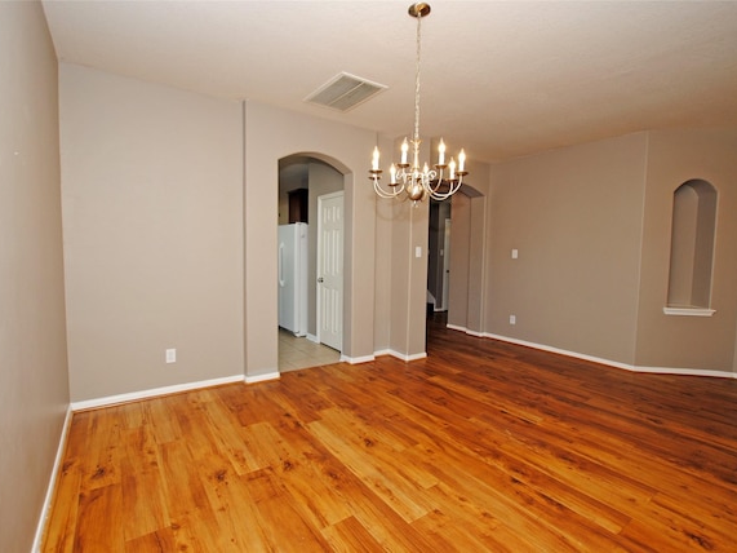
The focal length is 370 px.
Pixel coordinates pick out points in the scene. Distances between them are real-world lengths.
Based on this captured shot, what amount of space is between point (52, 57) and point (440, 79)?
2.77 metres

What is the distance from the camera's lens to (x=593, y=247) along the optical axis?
4.75 m

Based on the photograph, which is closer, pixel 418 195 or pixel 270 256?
pixel 418 195

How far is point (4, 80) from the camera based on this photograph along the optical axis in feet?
4.51

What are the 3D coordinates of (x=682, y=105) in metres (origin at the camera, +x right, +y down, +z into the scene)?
(2.85, -1.56, 3.54)

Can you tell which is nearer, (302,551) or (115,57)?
(302,551)

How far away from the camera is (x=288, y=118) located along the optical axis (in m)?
3.67

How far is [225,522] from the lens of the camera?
1792 millimetres

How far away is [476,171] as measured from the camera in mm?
5695

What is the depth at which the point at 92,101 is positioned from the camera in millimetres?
2803

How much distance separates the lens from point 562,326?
505 centimetres

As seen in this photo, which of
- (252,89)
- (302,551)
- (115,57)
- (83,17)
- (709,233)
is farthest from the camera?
(709,233)

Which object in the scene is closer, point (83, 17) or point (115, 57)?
point (83, 17)

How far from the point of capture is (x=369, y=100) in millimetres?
3388

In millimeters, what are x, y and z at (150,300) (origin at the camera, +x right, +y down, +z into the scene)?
(-1867, 204, 3118)

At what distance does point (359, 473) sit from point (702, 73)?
149 inches

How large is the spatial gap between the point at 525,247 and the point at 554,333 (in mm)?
1249

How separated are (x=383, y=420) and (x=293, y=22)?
9.21ft

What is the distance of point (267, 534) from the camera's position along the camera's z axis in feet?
5.68

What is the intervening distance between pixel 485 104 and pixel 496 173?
2430mm

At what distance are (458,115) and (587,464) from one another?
315cm

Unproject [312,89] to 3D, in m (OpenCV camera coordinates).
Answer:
(-0.48, -1.59, 3.17)

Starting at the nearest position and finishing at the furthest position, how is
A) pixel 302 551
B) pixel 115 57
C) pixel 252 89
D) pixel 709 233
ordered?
pixel 302 551
pixel 115 57
pixel 252 89
pixel 709 233
